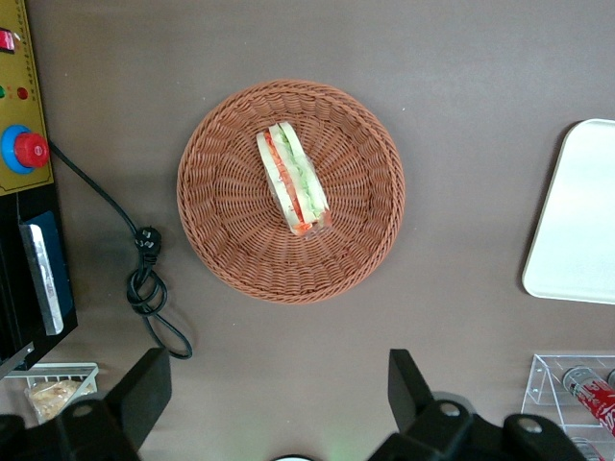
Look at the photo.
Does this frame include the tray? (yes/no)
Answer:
yes
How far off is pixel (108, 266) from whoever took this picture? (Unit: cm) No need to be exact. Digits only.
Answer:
57
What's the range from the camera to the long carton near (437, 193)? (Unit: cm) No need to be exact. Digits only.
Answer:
not found
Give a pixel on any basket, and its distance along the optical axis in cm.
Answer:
(222, 240), 53 cm
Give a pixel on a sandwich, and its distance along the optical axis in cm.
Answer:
(293, 181), 43 cm
